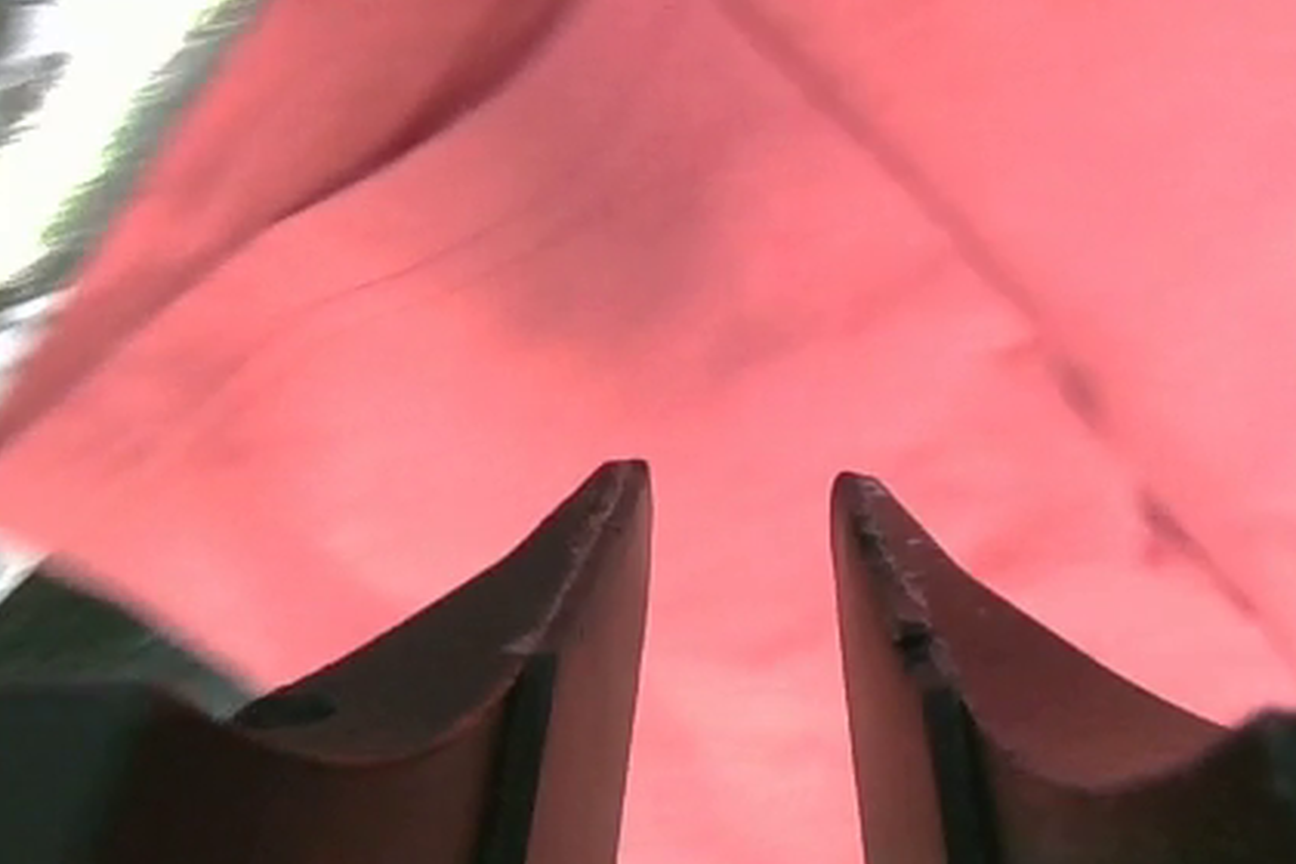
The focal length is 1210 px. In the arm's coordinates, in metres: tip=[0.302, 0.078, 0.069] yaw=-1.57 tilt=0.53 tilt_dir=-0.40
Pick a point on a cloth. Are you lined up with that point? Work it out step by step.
Cloth: pixel (1096, 66)
Where the gripper would land: (668, 338)
Gap right in the picture ≈ 0.073 m
Gap up in the picture ≈ 0.042 m
Picture right, in the arm's axes = (cos(yaw), sin(yaw)) = (cos(-1.57), sin(-1.57)) = (0.001, -1.000)
Picture up, in the arm's axes = (-sin(yaw), cos(yaw)) = (1.000, 0.001)
Move = gap right · picture right + gap up · picture up = 0.073 · (0.001, -1.000) + 0.042 · (1.000, 0.001) = (0.042, -0.073) m
New position = tip + move = (0.302, 0.078) + (0.042, -0.073) = (0.344, 0.005) m
Length of the move = √(0.042² + (-0.073)²) = 0.084 m
Lined up (within 0.02 m)? 0.084 ≥ 0.02, so no
